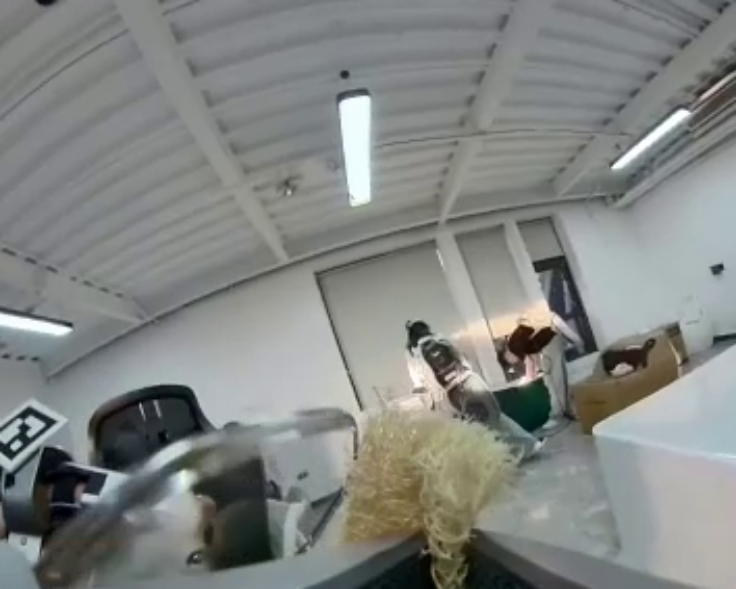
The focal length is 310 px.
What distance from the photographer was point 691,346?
264.8 centimetres

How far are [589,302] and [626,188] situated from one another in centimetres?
198.7

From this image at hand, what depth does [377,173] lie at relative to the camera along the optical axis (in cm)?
311.3

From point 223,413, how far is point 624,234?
5.959 m

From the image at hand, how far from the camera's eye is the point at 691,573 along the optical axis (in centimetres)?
36.6

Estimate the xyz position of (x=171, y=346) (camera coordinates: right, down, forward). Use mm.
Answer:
(-2378, 507, 3672)

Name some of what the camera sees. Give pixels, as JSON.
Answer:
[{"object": "scrubber", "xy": [416, 490]}, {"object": "lid", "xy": [169, 475]}]

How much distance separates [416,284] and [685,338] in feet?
11.888

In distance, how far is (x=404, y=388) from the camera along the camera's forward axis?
3516 mm

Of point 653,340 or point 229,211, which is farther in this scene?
point 229,211

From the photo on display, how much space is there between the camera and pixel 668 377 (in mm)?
1638

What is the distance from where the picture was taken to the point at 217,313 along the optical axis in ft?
12.409

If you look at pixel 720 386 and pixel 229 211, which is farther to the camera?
pixel 229 211

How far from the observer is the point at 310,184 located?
2990 millimetres

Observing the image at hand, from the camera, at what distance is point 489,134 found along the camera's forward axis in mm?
2516

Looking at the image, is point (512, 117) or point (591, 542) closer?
point (591, 542)

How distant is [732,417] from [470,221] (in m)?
3.864

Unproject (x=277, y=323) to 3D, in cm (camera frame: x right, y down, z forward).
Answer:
(-104.5, 31.0, 372.5)
